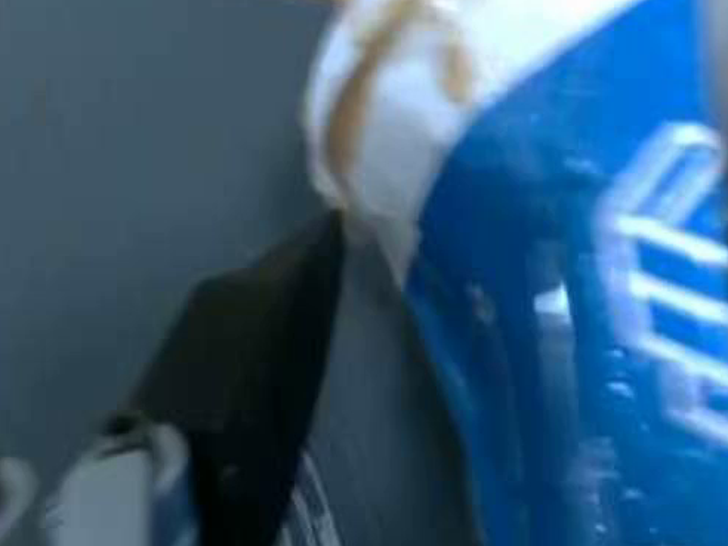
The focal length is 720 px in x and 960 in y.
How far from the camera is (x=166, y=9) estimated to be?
215 mm

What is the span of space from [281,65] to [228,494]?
0.131 metres

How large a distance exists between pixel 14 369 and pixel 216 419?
112mm

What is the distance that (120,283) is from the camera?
186mm

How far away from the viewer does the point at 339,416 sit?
0.158 metres

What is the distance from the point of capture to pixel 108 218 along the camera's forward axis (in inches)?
7.59

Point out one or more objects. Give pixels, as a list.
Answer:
- squashed blue-and-white paper cup (591, 292)

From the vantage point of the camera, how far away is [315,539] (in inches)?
5.91

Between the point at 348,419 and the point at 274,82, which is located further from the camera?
the point at 274,82

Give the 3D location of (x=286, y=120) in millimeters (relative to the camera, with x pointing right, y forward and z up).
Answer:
(-20, 198, 31)

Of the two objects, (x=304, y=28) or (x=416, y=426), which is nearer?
(x=416, y=426)

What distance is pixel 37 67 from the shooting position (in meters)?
0.212

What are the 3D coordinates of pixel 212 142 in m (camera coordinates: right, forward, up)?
(-0.039, 0.197, 0.026)

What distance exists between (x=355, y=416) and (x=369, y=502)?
0.046 feet

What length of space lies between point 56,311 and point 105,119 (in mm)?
42

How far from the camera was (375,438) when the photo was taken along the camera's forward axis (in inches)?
6.17

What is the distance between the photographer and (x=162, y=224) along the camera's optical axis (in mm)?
191
